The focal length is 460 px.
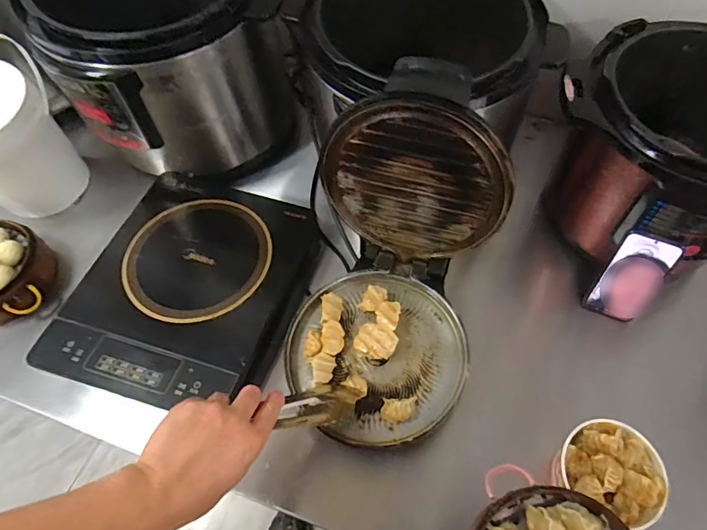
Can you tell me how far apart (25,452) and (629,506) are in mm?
1697

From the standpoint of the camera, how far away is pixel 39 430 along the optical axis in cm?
154.0

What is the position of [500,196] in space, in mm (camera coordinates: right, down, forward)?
(183, -84, 552)

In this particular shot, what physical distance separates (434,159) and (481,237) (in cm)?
13.0

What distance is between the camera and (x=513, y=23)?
720mm

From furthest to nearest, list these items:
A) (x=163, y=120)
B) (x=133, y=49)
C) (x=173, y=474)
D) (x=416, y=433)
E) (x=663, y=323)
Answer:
(x=663, y=323)
(x=163, y=120)
(x=133, y=49)
(x=416, y=433)
(x=173, y=474)

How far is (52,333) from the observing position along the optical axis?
66.8 cm

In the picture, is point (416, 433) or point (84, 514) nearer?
point (84, 514)

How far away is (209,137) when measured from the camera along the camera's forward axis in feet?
2.546

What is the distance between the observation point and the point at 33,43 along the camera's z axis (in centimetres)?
67.9

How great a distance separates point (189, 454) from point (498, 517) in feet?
0.928

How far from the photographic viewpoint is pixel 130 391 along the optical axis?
24.58 inches

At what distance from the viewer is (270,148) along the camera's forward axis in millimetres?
869

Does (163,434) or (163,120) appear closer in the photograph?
(163,434)

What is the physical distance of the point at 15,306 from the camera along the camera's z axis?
2.393ft

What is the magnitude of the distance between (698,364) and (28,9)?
109.9 centimetres

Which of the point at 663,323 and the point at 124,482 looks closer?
the point at 124,482

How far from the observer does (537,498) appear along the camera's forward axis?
41.9 cm

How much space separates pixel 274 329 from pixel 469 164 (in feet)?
1.294

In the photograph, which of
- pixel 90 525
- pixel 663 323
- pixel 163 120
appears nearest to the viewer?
pixel 90 525

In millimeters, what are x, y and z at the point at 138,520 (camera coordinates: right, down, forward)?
(-163, 196, 372)

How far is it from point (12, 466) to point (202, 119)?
54.38 inches

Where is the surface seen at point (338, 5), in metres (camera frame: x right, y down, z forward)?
(-0.022, -0.428, 0.765)
